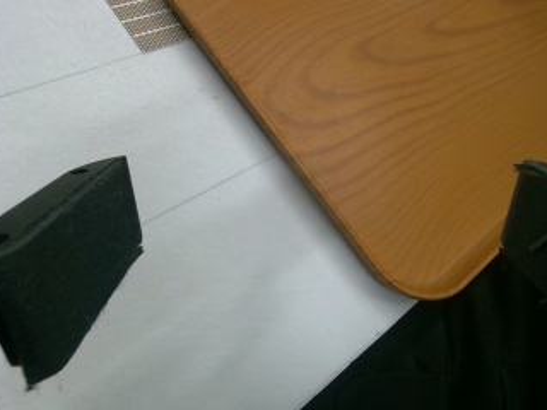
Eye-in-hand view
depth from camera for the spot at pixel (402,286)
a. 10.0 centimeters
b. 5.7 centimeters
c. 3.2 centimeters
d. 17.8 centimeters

d

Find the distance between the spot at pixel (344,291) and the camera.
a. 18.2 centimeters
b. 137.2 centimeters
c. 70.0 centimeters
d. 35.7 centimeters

a

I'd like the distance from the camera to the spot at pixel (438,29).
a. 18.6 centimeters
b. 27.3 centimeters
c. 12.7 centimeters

b

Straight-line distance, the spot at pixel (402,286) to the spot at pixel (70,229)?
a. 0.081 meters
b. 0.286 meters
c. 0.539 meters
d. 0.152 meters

d

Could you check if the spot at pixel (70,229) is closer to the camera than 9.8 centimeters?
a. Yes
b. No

a

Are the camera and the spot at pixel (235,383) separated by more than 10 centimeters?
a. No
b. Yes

b

